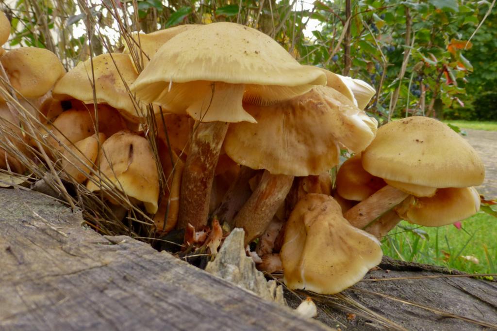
Estimate the actual length of the tan mushroom cap at pixel (224, 67). [centimeters] Leave out the unit.
9.0

wondering how long the small mushroom cap at pixel (300, 133) is
[centimeters] Leave out the unit.
8.7

What would you say the width of the mushroom stem at pixel (200, 173) is? [centimeters] Leave out the unit.
1.9

